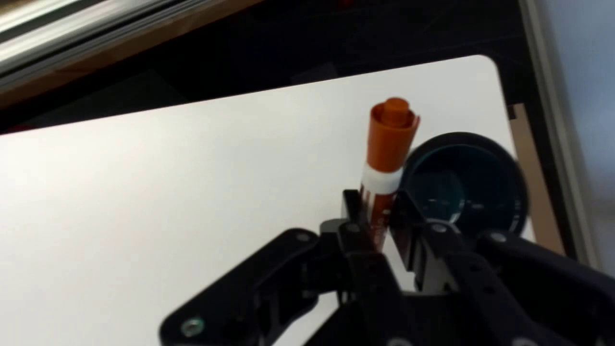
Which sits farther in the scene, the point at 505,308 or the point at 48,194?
the point at 48,194

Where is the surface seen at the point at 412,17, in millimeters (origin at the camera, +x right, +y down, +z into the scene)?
(331, -502, 1126)

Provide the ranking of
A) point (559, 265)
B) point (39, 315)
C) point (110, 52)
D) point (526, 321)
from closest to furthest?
1. point (526, 321)
2. point (559, 265)
3. point (39, 315)
4. point (110, 52)

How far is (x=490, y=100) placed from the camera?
35.1 centimetres

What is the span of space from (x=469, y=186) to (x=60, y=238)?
0.374 m

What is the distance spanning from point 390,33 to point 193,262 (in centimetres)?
101.8

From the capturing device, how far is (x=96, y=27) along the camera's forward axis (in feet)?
1.135

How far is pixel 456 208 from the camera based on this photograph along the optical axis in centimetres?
31.8

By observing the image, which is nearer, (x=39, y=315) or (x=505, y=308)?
(x=505, y=308)

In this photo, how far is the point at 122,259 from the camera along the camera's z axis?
1.087 ft

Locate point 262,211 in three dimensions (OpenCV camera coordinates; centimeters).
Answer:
(-4.5, 3.5, 33.9)

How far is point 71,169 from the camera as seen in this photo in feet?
1.087

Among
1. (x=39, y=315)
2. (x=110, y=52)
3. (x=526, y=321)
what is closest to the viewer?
(x=526, y=321)

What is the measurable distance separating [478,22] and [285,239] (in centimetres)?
126.2

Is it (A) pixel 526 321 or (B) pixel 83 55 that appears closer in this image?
(A) pixel 526 321

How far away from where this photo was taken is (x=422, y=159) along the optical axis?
25.7 centimetres

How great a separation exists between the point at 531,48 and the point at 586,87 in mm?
206

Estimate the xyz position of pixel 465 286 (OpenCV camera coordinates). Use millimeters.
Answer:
(40, 29, 90)

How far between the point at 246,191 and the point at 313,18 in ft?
3.051

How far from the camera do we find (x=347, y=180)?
1.126 ft

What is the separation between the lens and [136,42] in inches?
14.43

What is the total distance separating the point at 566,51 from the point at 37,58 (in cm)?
127.6

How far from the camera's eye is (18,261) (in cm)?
32.6
